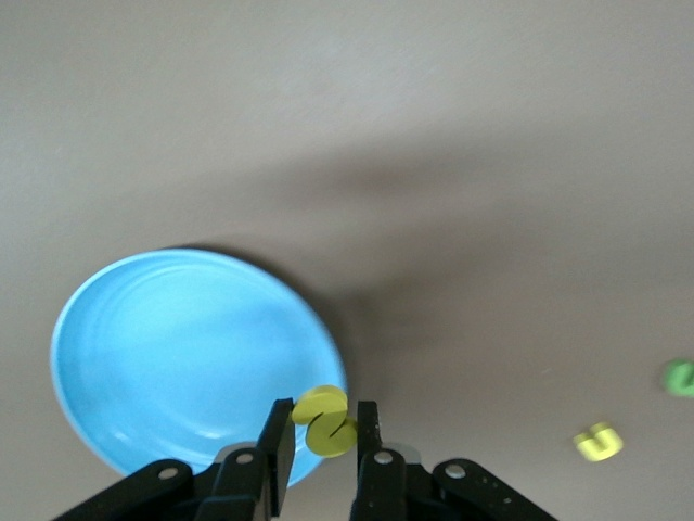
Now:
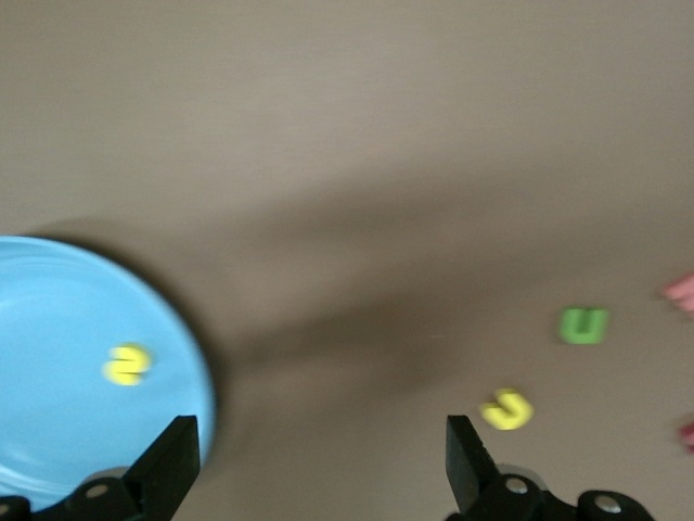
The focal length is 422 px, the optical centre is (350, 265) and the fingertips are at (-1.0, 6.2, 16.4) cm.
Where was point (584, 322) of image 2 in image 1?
[691, 376]
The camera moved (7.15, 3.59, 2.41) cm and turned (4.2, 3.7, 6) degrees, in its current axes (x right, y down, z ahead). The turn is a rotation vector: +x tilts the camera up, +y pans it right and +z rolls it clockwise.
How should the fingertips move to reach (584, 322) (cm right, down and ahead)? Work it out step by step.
Match in image 1: (691, 376)
Lens distortion: small
Without the rotation = (691, 376) rotated by (-4.2, -3.7, -6) degrees = (665, 369)
Disparity in x = 665 − 584 = 81 px
Pixels from centre = 665 − 350 = 315 px
Depth = (focal length × move right − pixels from centre × move ahead) ÷ disparity = (422 × 7.15 − 315 × 2.41) ÷ 81 = (3017.3 − 759.15) ÷ 81 = 2258.15 ÷ 81 = 27.9 cm
Right of the camera = (x − centre x) × depth ÷ focal length = (584 − 350) × 27.9 ÷ 422 = 15.5 cm
Down from the camera = (y − centre y) × depth ÷ focal length = (322 − 265) × 27.9 ÷ 422 = 3.8 cm
Offset = (right, down, depth) − fingertips = (15.5, 3.8, 27.9) − (-1.0, 6.2, 16.4) = (16.5, -2.4, 11.5) cm
Between the fingers? no
